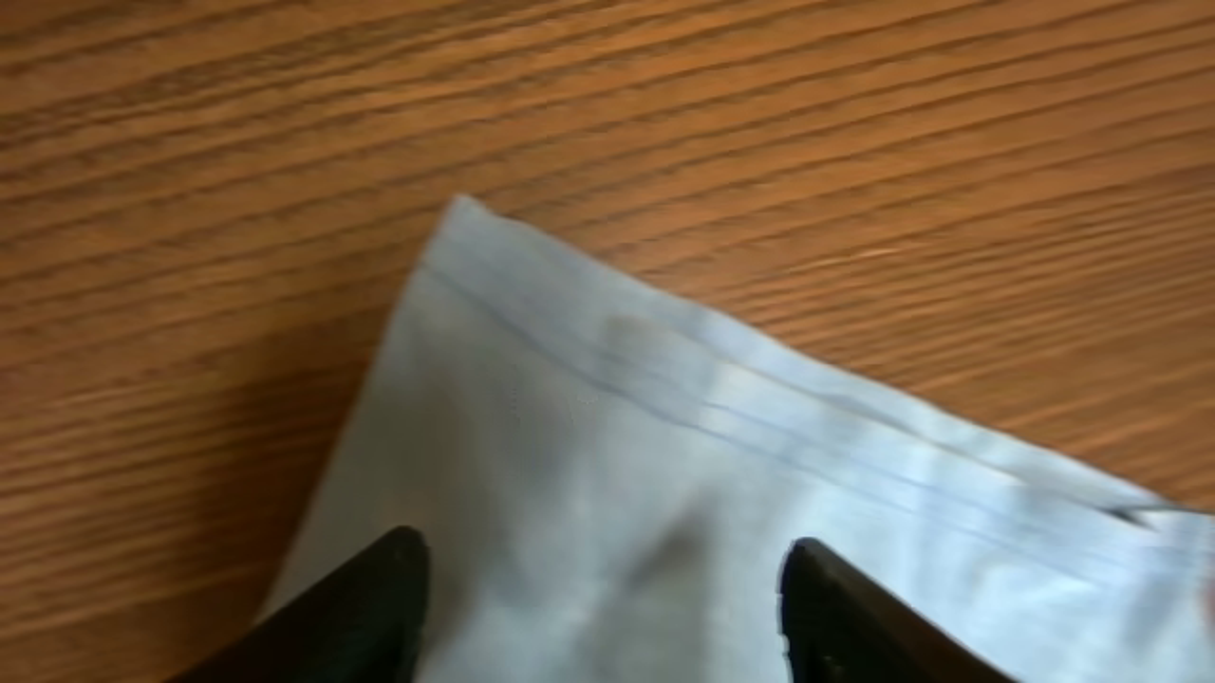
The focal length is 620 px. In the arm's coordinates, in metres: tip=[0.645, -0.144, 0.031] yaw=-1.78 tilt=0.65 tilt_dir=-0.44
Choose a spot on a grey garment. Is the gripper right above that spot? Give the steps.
Grey garment: at (610, 446)
Where the gripper would land: (586, 542)
Gap right in the picture ≈ 0.005 m
Gap up in the picture ≈ 0.017 m
Picture right, in the arm's axes = (cos(yaw), sin(yaw)) = (cos(-1.78), sin(-1.78)) = (-0.208, -0.978)
Picture up, in the arm's axes = (-sin(yaw), cos(yaw)) = (0.978, -0.208)
Move = gap right × picture right + gap up × picture up = 0.005 × (-0.208, -0.978) + 0.017 × (0.978, -0.208) = (0.016, -0.008) m
Target = tip + move = (0.645, -0.144) + (0.016, -0.008) = (0.661, -0.152) m
Length of the move = √(0.016² + (-0.008)²) = 0.018 m
Lined up (within 0.02 m)? 0.018 < 0.02, so yes
